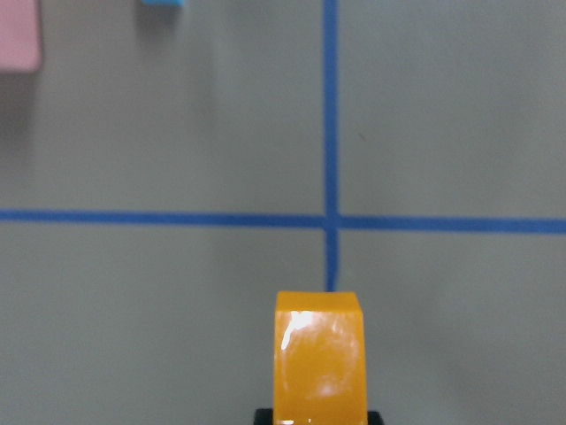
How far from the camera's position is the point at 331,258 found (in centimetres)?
28.2

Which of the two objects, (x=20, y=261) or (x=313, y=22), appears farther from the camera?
(x=20, y=261)

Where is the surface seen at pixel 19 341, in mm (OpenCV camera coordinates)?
(-224, 110, 344)

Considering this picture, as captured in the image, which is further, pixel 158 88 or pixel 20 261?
pixel 20 261

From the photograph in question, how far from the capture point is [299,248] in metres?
0.285

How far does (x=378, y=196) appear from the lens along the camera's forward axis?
270mm

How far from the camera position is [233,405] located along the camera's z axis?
0.312 m

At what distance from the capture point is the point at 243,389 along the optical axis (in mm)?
308

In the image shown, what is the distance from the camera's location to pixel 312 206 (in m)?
0.280

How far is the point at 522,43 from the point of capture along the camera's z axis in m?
0.242

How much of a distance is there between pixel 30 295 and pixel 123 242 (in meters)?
0.100

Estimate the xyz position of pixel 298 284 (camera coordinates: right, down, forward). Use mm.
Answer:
(10, 52, 289)

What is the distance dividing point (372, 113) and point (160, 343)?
0.761 feet

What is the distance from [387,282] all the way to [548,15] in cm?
18.7

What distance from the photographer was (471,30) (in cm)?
24.7

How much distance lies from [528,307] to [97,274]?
1.012ft

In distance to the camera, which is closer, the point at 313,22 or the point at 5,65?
the point at 313,22

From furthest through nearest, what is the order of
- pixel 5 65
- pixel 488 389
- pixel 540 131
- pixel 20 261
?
pixel 20 261
pixel 5 65
pixel 488 389
pixel 540 131

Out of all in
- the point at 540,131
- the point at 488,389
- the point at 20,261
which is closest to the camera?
the point at 540,131

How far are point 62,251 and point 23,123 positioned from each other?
104 millimetres

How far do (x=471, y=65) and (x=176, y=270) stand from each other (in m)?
0.243

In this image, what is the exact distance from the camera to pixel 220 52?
0.911 feet

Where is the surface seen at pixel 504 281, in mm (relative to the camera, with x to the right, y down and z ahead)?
(141, 45, 262)
